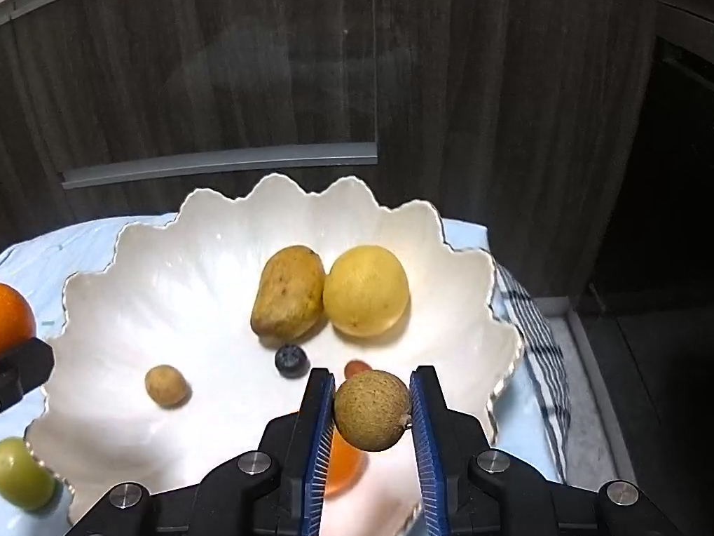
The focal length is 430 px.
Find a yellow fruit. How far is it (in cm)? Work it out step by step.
Location: (366, 297)
Edge pixels: (366, 245), (366, 337)
Size in pixels = 337 − 245 = 92 px
True size ≈ 5.6 cm
Distance = focal length × true size ÷ size in pixels = 430 × 5.6 ÷ 92 = 26.2 cm
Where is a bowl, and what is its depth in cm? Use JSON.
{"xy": [175, 294], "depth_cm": 30.1}
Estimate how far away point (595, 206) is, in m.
0.682
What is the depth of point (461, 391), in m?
0.219
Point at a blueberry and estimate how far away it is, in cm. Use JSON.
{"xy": [292, 360], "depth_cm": 25.8}
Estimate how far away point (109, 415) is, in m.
0.222
